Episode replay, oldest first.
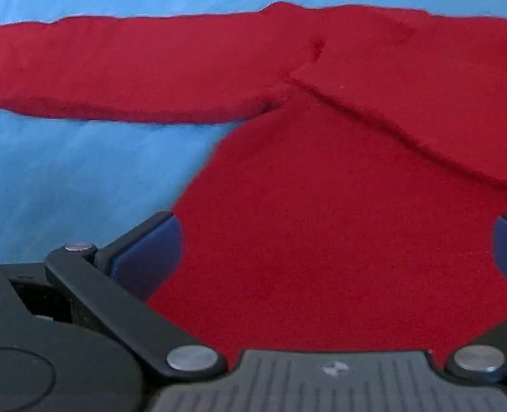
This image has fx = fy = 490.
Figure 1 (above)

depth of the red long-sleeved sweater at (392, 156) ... 30 cm
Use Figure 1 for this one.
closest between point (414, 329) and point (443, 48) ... point (414, 329)
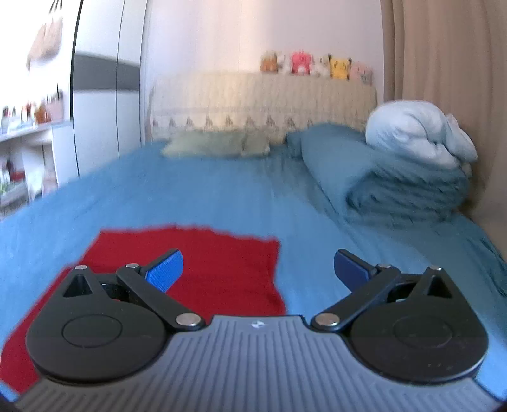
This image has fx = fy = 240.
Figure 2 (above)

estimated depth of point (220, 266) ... 48 cm
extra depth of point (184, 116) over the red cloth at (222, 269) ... 123 cm
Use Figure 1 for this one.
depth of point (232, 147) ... 31 cm
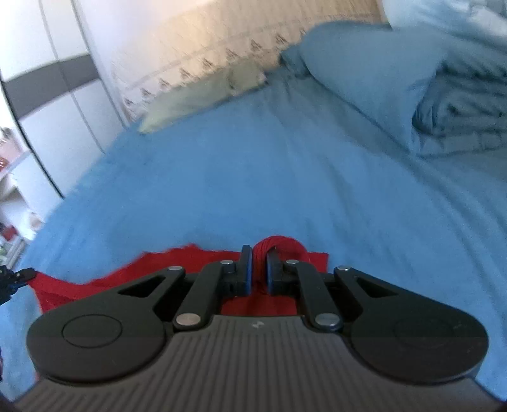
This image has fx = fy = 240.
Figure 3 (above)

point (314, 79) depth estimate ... 89 cm
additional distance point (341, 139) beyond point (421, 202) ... 18 cm
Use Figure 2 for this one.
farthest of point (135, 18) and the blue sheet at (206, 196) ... point (135, 18)
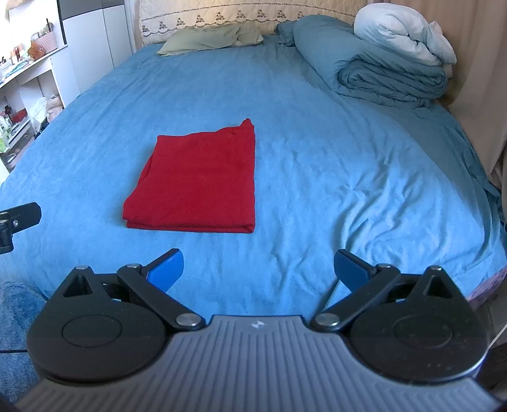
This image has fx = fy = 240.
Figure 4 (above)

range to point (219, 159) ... 52 cm
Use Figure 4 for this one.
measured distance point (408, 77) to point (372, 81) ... 18 cm
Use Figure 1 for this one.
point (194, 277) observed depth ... 26 cm
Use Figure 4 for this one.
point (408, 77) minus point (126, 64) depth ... -41 cm
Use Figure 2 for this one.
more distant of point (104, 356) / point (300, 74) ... point (300, 74)
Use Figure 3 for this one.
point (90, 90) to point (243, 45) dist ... 109 cm
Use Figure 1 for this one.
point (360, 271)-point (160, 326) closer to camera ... point (160, 326)
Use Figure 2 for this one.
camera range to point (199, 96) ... 168 cm
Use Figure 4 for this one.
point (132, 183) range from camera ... 48 cm
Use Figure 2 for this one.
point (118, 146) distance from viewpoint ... 151 cm
